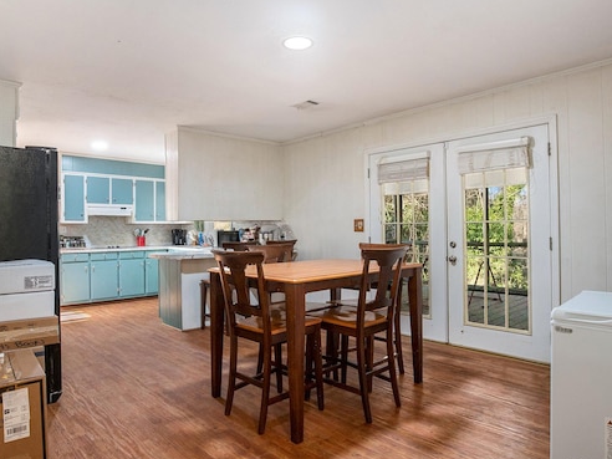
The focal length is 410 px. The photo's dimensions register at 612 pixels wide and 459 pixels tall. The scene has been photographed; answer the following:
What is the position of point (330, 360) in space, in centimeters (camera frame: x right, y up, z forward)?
(17, -96, 304)

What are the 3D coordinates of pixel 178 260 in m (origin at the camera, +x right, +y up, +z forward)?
(-1.54, -0.37, 4.82)

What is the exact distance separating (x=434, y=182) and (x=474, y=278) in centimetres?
103

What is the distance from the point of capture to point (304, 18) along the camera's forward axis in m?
2.49

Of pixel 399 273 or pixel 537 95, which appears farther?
pixel 537 95

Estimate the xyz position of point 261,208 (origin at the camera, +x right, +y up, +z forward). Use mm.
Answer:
(-646, 303, 5849)

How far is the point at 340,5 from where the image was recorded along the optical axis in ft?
7.78

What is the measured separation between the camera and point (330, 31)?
268 cm

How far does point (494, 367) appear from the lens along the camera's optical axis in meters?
3.59

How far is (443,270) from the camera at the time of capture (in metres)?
4.26

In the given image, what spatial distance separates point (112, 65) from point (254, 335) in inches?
91.4

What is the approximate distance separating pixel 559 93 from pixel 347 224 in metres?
2.45

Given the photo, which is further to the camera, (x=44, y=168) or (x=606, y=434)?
(x=44, y=168)

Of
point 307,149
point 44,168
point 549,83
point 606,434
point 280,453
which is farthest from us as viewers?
point 307,149

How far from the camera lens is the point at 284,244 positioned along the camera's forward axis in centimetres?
395

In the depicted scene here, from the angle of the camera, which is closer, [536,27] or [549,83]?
[536,27]

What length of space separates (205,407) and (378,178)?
312 centimetres

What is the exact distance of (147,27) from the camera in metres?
2.53

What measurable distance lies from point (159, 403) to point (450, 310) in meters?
2.88

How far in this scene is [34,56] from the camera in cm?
284

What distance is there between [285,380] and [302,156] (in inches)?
132

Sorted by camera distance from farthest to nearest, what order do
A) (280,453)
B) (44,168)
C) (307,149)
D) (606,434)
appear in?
(307,149) → (44,168) → (280,453) → (606,434)

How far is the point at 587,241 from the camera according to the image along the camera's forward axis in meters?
3.45
